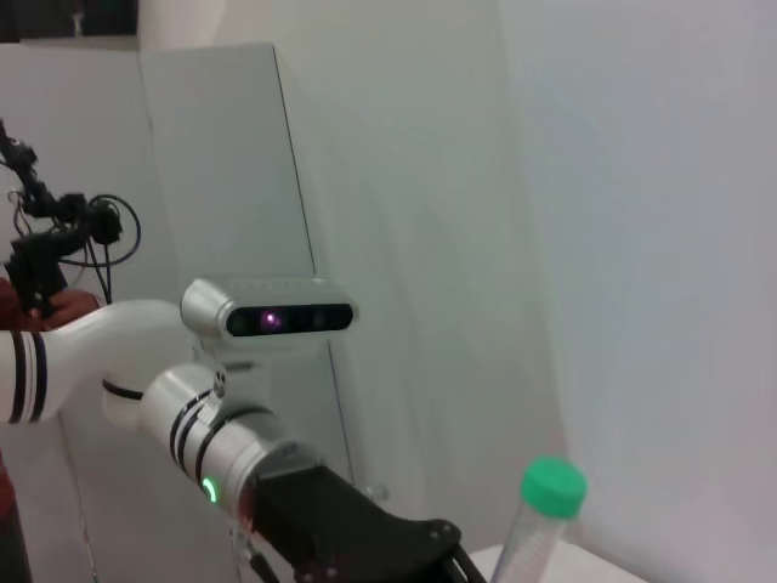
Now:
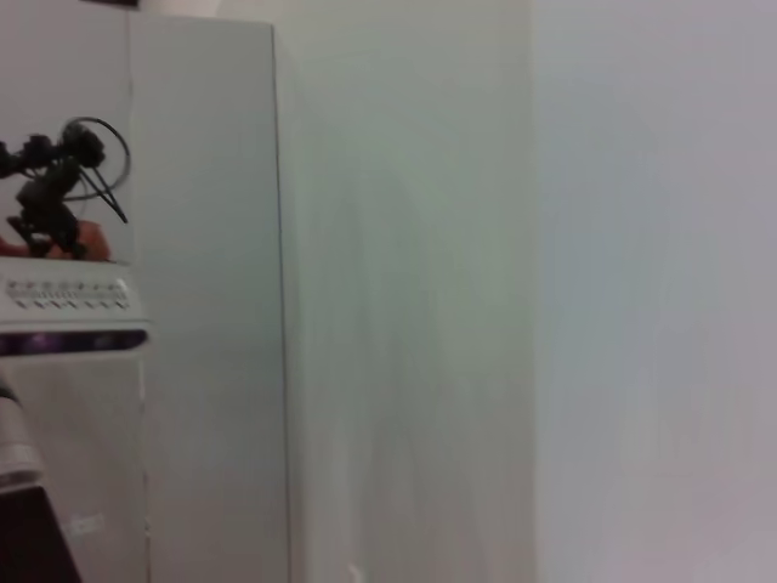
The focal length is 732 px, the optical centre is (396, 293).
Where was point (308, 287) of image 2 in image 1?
[338, 283]
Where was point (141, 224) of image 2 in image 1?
[179, 246]
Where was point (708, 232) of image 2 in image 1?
[665, 199]
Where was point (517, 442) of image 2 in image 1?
[539, 396]
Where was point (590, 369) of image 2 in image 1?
[589, 325]
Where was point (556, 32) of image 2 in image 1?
[521, 39]
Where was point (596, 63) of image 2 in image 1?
[558, 64]
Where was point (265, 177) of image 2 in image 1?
[284, 187]
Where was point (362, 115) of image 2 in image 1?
[365, 123]
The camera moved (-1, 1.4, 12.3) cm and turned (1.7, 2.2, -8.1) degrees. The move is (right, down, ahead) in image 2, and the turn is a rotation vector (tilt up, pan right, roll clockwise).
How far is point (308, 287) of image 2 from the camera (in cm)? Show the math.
Match in image 1: (338, 283)
Lens distortion: small
Corrected for the turn = (338, 283) rotated by (-1.7, -2.2, 8.1) degrees = (310, 295)
Shift in y = 295 - 287 = 8 px, too small to triangulate
Depth ≈ 145.7 cm
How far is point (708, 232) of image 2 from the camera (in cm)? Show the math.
Match in image 1: (665, 199)
Lens distortion: small
Corrected for the turn = (665, 199) rotated by (-1.7, -2.2, 8.1) degrees = (642, 258)
Shift in x = 642 - 708 = -66 px
Pixels from centre = 642 - 396 = 246 px
Depth = (focal length * move right - pixels from centre * move ahead) / shift = (732 * (-1) - 246 * 12.3) / (-66) = (-732 - 3025.8) / (-66) = -3757.8 / (-66) = 56.9 cm
